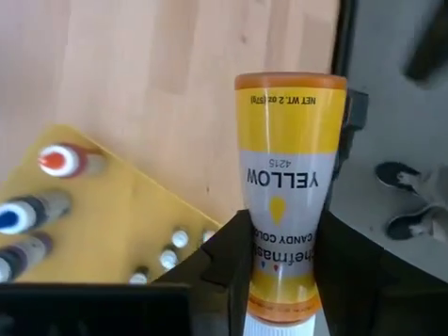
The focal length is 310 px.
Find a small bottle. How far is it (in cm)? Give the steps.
Pixel: (29, 211)
Edge pixels: (25, 196), (32, 229)
Size in the image = √((32 − 25)² + (229 − 196)²) = 34 px
Real size ≈ 3.2 cm
Distance from the camera = focal length × real size / size in the image = 310 × 3.2 / 34 = 29.2 cm
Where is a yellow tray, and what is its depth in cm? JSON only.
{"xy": [111, 236], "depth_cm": 37.0}
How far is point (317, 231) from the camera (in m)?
0.091
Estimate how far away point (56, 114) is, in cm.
35.3
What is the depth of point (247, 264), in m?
0.084
